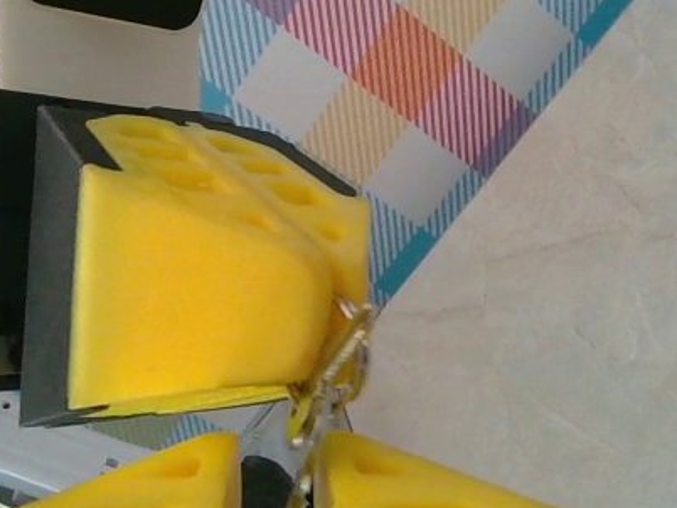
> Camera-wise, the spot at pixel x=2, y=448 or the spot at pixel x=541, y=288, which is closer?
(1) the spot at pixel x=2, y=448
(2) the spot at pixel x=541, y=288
1
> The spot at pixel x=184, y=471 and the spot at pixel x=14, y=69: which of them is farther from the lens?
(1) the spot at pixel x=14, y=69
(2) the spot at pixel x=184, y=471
1
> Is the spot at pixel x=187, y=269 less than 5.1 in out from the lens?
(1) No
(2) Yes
2
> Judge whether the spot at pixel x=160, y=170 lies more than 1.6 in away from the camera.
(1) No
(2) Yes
2
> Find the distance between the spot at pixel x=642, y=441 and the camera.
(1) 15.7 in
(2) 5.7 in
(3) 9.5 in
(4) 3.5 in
1
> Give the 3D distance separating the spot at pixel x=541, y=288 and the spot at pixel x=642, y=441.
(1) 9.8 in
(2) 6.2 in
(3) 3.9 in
2
